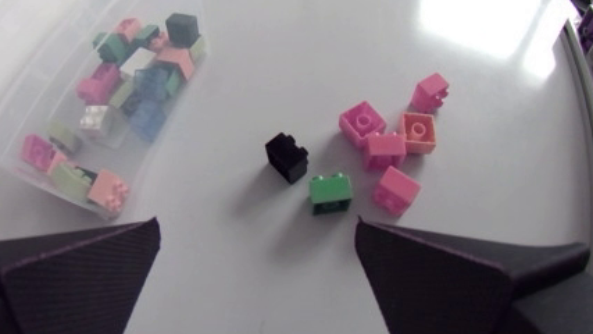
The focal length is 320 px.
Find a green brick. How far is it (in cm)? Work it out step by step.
Location: (329, 188)
Edges: (310, 196), (351, 190)
Size in pixels = √((351 − 310)² + (196 − 190)²) = 41 px
Actual size ≈ 3.2 cm
Depth = focal length × actual size ÷ size in pixels = 320 × 3.2 ÷ 41 = 25.0 cm
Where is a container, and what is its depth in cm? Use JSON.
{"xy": [29, 86], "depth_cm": 13.9}
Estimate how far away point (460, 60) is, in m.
0.31
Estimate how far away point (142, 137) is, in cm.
28.8
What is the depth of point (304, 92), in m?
0.32
